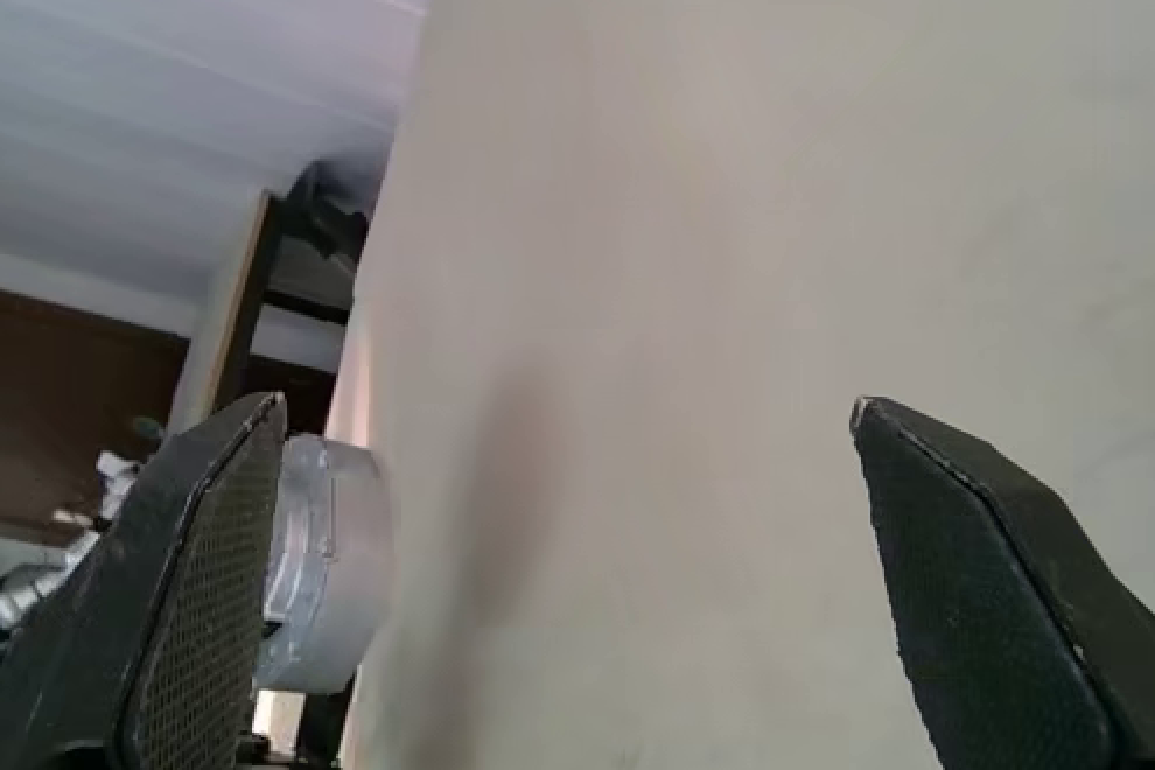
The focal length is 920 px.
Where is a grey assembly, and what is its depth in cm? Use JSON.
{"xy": [325, 561], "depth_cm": 30.2}
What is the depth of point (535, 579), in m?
0.335
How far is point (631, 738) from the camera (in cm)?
25.6
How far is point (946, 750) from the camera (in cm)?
8.4
